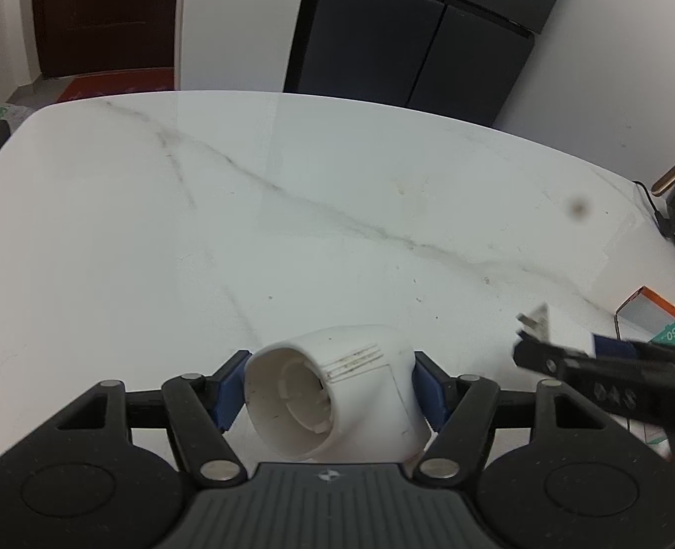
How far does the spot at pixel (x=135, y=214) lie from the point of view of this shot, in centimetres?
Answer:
About 26.1 cm
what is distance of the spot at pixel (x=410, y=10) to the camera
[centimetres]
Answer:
About 94.7 cm
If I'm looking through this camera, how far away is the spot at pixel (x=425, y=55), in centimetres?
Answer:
About 109.1 cm
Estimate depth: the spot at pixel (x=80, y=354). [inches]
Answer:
About 7.5 in
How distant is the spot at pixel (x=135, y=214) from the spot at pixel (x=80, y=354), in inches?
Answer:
About 4.8 in
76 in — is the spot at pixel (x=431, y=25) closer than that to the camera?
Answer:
Yes
